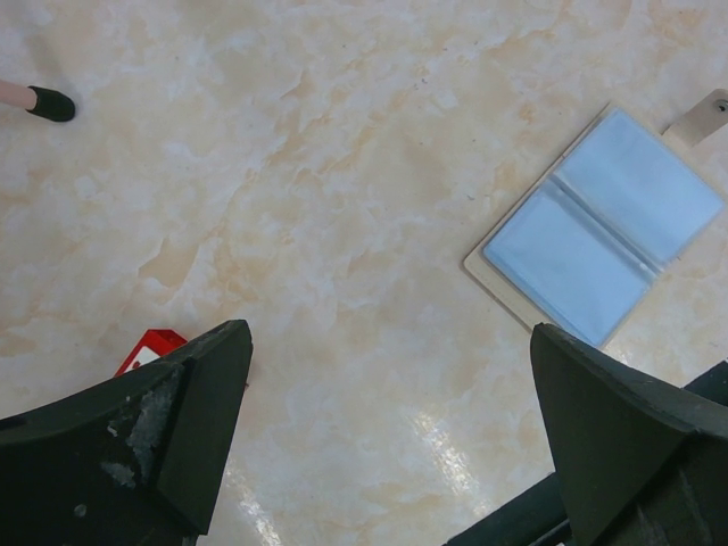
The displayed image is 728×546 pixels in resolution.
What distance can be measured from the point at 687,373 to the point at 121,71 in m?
0.433

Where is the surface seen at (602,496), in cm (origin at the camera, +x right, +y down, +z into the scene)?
(4.8, 4.5, 9.7)

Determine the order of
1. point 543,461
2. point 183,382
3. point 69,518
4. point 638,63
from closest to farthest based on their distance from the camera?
point 69,518 < point 183,382 < point 543,461 < point 638,63

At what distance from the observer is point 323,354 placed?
31.8cm

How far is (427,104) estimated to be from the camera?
1.101 feet

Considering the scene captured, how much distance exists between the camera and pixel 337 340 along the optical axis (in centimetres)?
31.8

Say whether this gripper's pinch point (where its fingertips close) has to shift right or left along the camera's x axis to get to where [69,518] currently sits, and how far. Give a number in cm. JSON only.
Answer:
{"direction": "left", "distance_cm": 4.7}

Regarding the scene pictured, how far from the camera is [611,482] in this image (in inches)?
3.63

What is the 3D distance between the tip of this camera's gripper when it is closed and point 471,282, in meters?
0.183

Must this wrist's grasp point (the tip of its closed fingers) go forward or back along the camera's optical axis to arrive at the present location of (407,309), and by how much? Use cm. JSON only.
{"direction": "forward", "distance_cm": 17.0}

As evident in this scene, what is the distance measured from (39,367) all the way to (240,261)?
14.6cm

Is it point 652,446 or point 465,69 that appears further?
point 465,69

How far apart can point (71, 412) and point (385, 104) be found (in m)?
0.297

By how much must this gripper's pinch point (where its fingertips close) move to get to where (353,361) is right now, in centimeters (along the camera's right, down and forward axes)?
(-1.4, 3.7, 16.7)

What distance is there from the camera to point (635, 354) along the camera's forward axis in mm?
309

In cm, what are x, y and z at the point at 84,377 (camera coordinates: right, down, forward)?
(-17.9, 6.7, 32.2)

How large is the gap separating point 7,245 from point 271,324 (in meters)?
0.185

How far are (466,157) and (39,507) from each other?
30.8cm

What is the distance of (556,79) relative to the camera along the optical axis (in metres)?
0.334

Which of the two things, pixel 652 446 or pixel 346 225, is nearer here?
pixel 652 446

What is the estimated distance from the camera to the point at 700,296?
31.2 cm

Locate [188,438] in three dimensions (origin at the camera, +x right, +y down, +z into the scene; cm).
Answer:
(-3.7, 3.5, 10.7)

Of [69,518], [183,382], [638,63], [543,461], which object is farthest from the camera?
[638,63]

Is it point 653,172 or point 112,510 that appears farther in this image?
point 653,172

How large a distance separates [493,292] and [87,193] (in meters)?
0.279

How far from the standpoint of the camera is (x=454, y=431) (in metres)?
0.309

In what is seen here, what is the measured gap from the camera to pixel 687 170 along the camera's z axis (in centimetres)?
30.5
